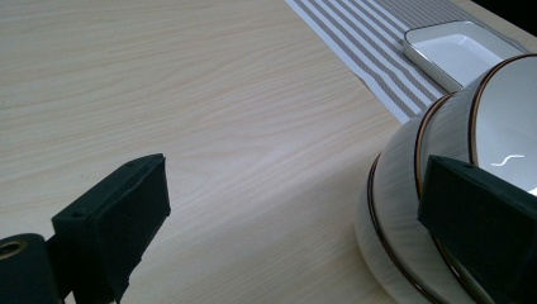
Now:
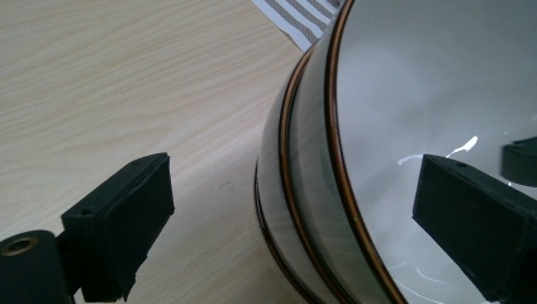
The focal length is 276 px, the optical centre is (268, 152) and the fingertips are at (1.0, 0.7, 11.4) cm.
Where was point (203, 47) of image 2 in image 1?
[292, 84]
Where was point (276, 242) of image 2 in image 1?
[389, 241]
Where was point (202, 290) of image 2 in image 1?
[299, 280]
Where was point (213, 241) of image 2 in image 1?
[306, 243]
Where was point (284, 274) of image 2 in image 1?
[396, 266]
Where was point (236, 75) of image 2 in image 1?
[320, 110]
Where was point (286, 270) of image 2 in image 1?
[398, 263]
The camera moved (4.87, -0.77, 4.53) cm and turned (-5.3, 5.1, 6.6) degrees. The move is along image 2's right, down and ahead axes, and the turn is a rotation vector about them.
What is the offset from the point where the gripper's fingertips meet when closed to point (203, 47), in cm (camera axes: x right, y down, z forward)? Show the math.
Match in image 1: (292, 84)
Lens distortion: small
With the camera's turn undone = (292, 84) rotated by (5.3, -5.1, -6.6) degrees = (258, 55)
Shift in x = 258 - 203 = 55 px
Pixels from centre = 258 - 268 = -10 px
Depth = (focal length * move right - pixels from centre * move ahead) / shift = (276 * 4.87 - (-10) * 4.53) / 55 = (1344.12 - (-45.3)) / 55 = 1389.42 / 55 = 25.3 cm
Right of the camera = (x - centre x) * depth / focal length = (203 - 268) * 25.3 / 276 = -6.0 cm
Down from the camera = (y - centre y) * depth / focal length = (47 - 152) * 25.3 / 276 = -9.6 cm
Offset = (right, down, depth) - fingertips = (-6.0, -9.6, 25.3) - (1.0, 0.7, 11.4) = (-7.0, -10.3, 13.9) cm
If I closed now, would that point be between the fingertips? no
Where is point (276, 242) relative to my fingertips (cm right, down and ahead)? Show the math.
Match in image 1: (389, 241)
Lens distortion: small
With the camera's turn undone = (389, 241) rotated by (5.3, -5.1, -6.6) degrees = (366, 199)
Shift in x = 366 - 276 = 90 px
Pixels from centre = 366 - 268 = 98 px
Depth = (focal length * move right - pixels from centre * move ahead) / shift = (276 * 4.87 - 98 * 4.53) / 90 = (1344.12 - 443.94) / 90 = 900.18 / 90 = 10.0 cm
Right of the camera = (x - centre x) * depth / focal length = (276 - 268) * 10.0 / 276 = 0.3 cm
Down from the camera = (y - centre y) * depth / focal length = (242 - 152) * 10.0 / 276 = 3.3 cm
Offset = (right, down, depth) - fingertips = (0.3, 3.3, 10.0) - (1.0, 0.7, 11.4) = (-0.7, 2.6, -1.4) cm
If I closed now, would that point be between the fingertips? no
